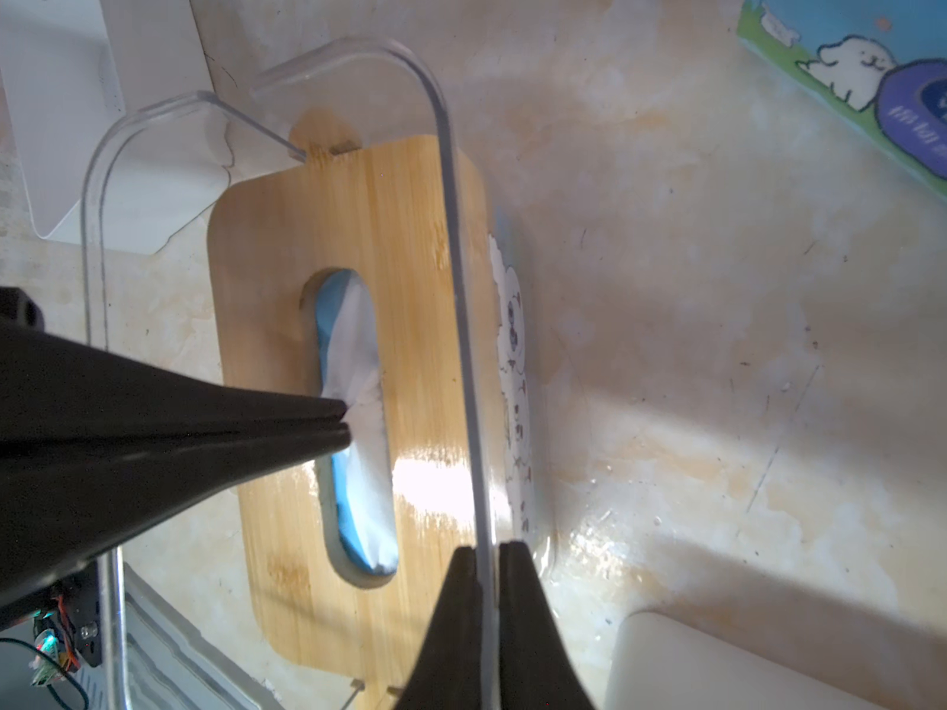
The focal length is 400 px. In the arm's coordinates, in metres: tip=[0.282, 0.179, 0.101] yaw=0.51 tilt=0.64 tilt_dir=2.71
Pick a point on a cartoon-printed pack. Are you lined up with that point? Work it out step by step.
Cartoon-printed pack: at (886, 57)
Going straight down, the gripper lands at: (570, 477)
Error right in the image ≈ 0.092 m
Error up in the image ≈ 0.122 m
Image right, in the arm's axes = (cos(yaw), sin(yaw)) = (cos(0.51), sin(0.51)) = (0.873, 0.488)
Image up, in the arm's axes = (-sin(yaw), cos(yaw)) = (-0.488, 0.873)
Move = error right * image right + error up * image up = 0.092 * (0.873, 0.488) + 0.122 * (-0.488, 0.873) = (0.021, 0.151) m
Target = tip + move = (0.282, 0.179) + (0.021, 0.151) = (0.303, 0.330) m
Distance to move = sqrt(0.021^2 + 0.151^2) = 0.152 m
Lined up (within 0.02 m)? 0.152 >= 0.02, so no
